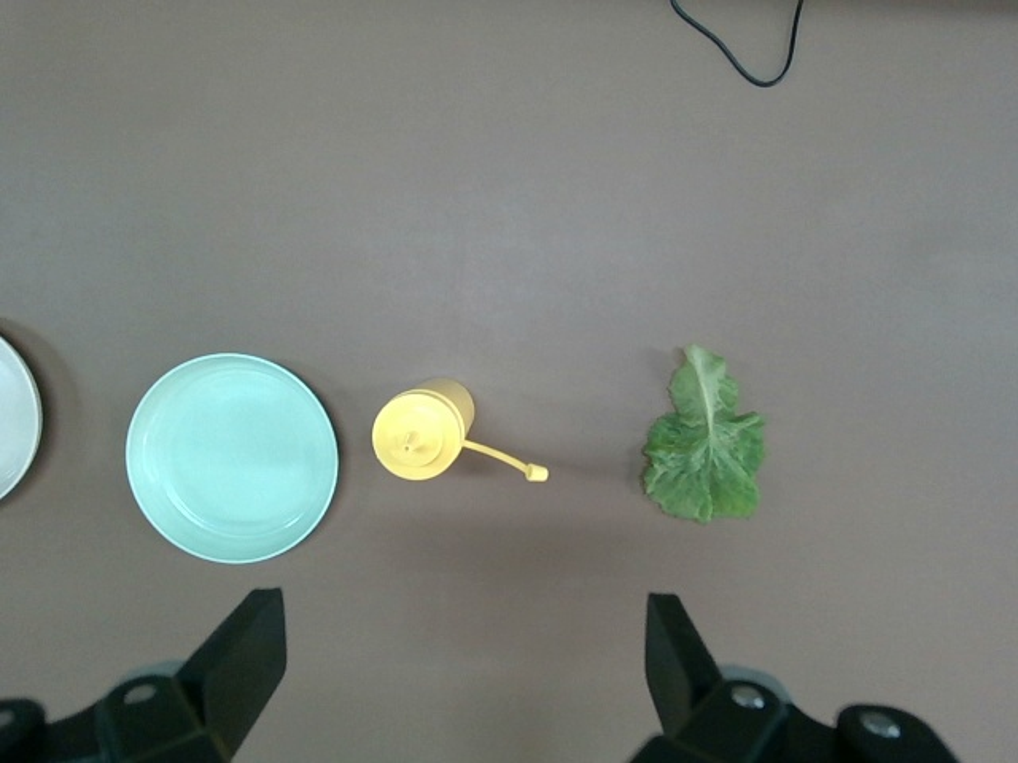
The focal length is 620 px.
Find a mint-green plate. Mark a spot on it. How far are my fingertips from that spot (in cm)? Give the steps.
Where the fingertips would meet: pixel (472, 608), depth ≈ 16.4 cm
Mint-green plate: pixel (231, 441), depth ≈ 58.8 cm
Ahead = object depth - fingertip depth = 58.8 - 16.4 = 42.4 cm
Right of the fingertips ≈ -25.9 cm
Down from the fingertips ≈ -0.5 cm
Straight-line distance = sqrt(ahead^2 + right^2 + down^2) = sqrt(42.4^2 + (-25.9)^2 + (-0.5)^2) = 49.7 cm
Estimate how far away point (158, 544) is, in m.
0.603
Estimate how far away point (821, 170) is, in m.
0.577
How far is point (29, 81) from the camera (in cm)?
57.2
